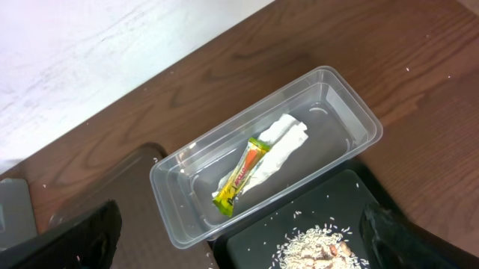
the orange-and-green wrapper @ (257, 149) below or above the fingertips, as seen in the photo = above
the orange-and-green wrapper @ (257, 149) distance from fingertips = 330mm
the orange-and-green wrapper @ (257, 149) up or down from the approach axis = down
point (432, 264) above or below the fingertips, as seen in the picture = below
